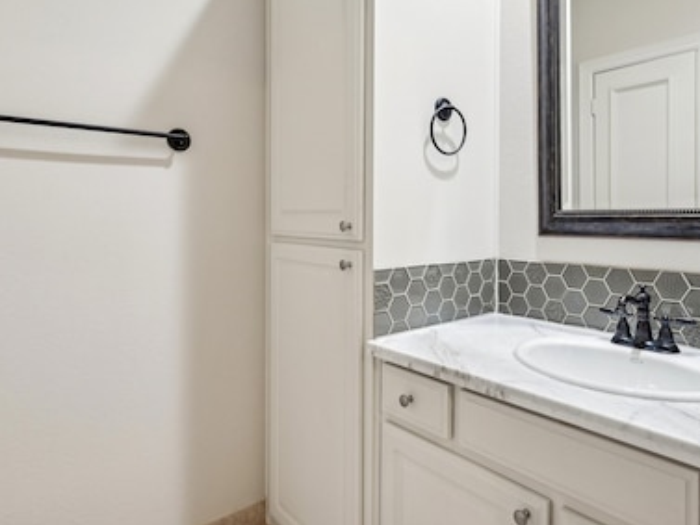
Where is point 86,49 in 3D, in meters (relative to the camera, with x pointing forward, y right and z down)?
(1.38, -0.73, -0.61)

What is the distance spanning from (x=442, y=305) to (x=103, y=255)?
100 cm

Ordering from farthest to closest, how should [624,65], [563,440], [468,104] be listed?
[468,104] > [624,65] > [563,440]

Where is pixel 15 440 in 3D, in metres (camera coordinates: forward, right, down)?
(1.42, -0.86, 0.45)

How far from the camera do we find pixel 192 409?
1682mm

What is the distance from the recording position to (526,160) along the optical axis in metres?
1.47

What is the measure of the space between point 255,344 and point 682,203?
1.40 metres

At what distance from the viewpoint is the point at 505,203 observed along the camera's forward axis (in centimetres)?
155

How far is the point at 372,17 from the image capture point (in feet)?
3.94

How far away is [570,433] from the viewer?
0.86 meters

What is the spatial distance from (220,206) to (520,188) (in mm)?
998

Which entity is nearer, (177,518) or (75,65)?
(75,65)

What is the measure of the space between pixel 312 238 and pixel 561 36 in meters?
0.97

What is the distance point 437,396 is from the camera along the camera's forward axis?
43.7 inches

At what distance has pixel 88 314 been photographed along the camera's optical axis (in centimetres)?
148

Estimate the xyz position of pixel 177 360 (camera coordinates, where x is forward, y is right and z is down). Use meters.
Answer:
(1.64, -0.53, 0.30)

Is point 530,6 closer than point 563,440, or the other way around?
point 563,440

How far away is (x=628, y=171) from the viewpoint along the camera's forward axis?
123 centimetres

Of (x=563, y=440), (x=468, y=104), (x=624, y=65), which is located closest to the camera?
(x=563, y=440)

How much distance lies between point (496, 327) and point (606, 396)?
550 mm

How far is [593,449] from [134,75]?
152cm

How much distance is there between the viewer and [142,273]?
1546 millimetres

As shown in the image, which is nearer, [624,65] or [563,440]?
[563,440]
